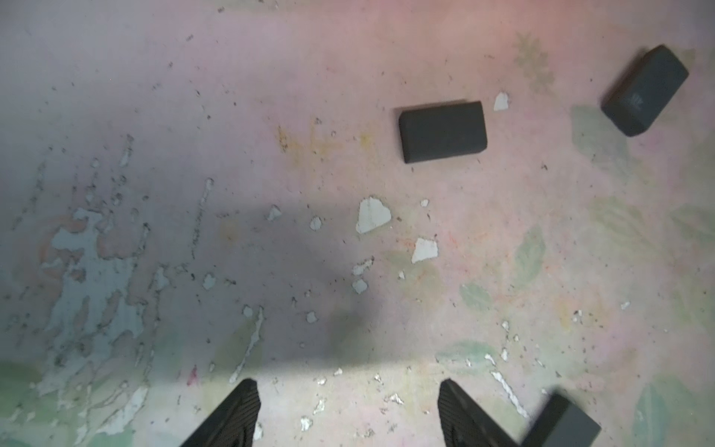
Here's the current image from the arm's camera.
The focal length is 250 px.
After a 10 centimeters push forward along its pointing axis, is the end effector still shy of the table cover at (116, 116)?
No.
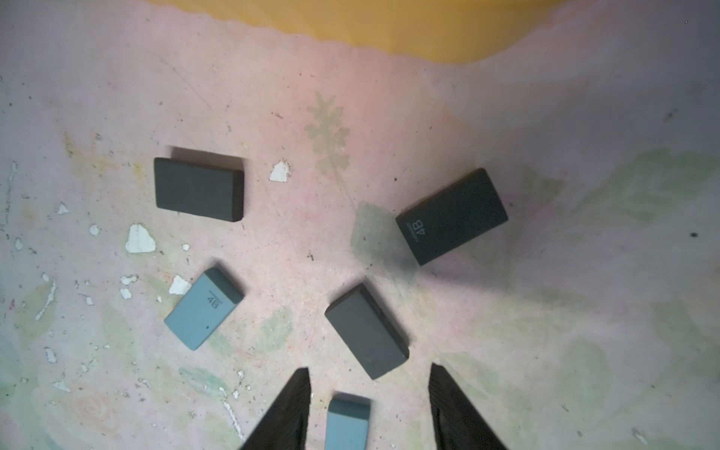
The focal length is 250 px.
After a 6 centimeters push forward along its pointing axis, is the end effector still shy of the black eraser at (366, 336)?
No.
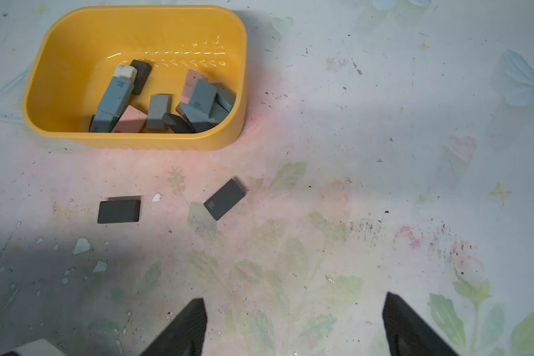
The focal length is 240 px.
After a 10 centimeters push forward along its pointing axis, is the end effector still shy of the storage box at (70, 44)?
Yes.
